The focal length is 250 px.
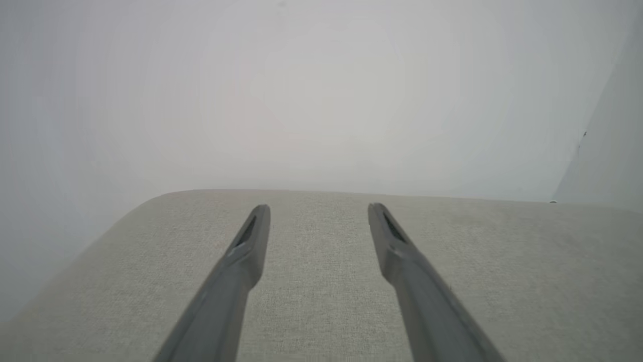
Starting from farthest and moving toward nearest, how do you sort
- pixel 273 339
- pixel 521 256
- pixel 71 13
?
pixel 71 13
pixel 521 256
pixel 273 339

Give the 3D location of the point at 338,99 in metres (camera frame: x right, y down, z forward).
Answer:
(0.038, -0.157, 0.542)

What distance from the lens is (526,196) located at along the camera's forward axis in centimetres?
67.7

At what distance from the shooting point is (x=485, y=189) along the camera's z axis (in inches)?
25.99

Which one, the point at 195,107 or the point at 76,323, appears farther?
the point at 195,107

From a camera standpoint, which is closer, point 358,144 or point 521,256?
point 521,256

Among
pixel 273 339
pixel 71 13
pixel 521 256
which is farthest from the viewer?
pixel 71 13

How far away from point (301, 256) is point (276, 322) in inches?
3.31

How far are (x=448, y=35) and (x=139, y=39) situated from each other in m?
0.62

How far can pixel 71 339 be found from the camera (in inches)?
8.14

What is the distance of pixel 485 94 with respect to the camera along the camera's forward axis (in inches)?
21.89

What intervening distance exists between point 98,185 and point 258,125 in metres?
0.44

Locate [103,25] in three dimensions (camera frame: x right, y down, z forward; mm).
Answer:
(-418, -280, 453)

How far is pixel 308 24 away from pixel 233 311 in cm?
52.4

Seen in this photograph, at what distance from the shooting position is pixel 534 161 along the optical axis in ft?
2.08

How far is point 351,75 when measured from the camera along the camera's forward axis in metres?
0.52

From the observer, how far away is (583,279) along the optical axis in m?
0.26

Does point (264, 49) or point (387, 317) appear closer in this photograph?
point (387, 317)

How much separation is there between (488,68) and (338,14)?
347mm

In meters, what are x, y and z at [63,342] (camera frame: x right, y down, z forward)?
(-0.232, 0.155, 0.204)

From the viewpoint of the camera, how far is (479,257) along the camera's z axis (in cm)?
29.1

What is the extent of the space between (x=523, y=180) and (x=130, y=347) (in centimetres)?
85.5

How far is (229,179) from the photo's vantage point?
23.90 inches
